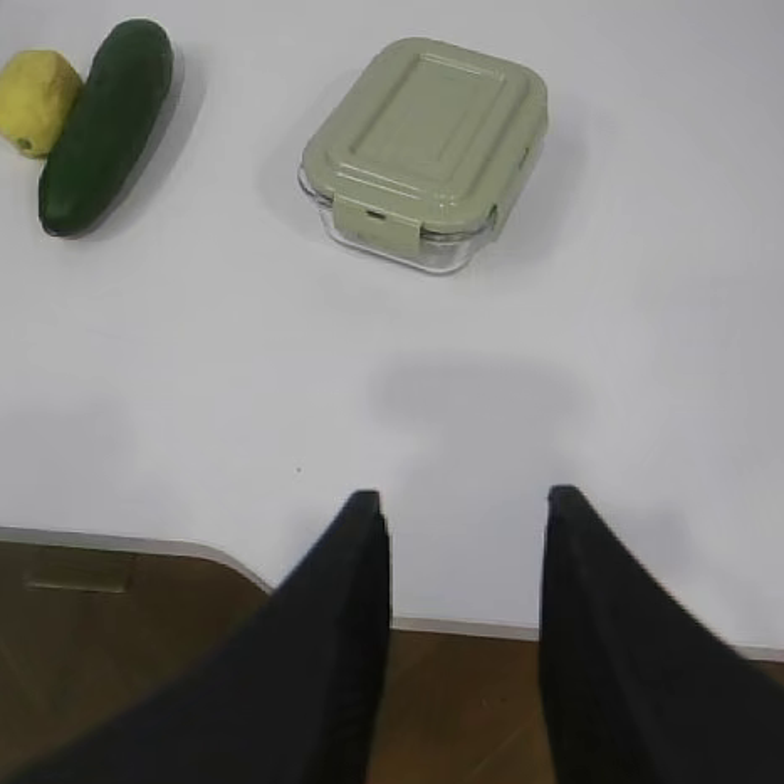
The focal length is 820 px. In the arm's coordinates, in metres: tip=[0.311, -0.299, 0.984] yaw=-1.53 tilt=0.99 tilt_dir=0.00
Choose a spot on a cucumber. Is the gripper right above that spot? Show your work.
Cucumber: pixel (91, 160)
Spot straight below the gripper: (414, 761)
Gap right in the image ≈ -0.175 m
Gap up in the image ≈ 0.285 m
Image right, in the arm's axes = (cos(yaw), sin(yaw)) = (cos(-1.53), sin(-1.53)) = (0.041, -0.999)
Image up, in the arm's axes = (-sin(yaw), cos(yaw)) = (0.999, 0.041)
Move = gap right * image right + gap up * image up = -0.175 * (0.041, -0.999) + 0.285 * (0.999, 0.041) = (0.278, 0.187) m
New position = tip + move = (0.311, -0.299) + (0.278, 0.187) = (0.589, -0.112) m
Length of the move = sqrt(0.278^2 + 0.187^2) = 0.335 m
Lined up (within 0.02 m)? 0.335 >= 0.02, so no
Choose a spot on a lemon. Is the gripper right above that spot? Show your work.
Lemon: pixel (36, 91)
Spot straight below the gripper: (414, 761)
Gap right in the image ≈ -0.210 m
Gap up in the image ≈ 0.326 m
Image right, in the arm's axes = (cos(yaw), sin(yaw)) = (cos(-1.53), sin(-1.53)) = (0.041, -0.999)
Image up, in the arm's axes = (-sin(yaw), cos(yaw)) = (0.999, 0.041)
Move = gap right * image right + gap up * image up = -0.210 * (0.041, -0.999) + 0.326 * (0.999, 0.041) = (0.317, 0.223) m
New position = tip + move = (0.311, -0.299) + (0.317, 0.223) = (0.628, -0.076) m
Length of the move = sqrt(0.317^2 + 0.223^2) = 0.388 m
Lined up (within 0.02 m)? 0.388 >= 0.02, so no
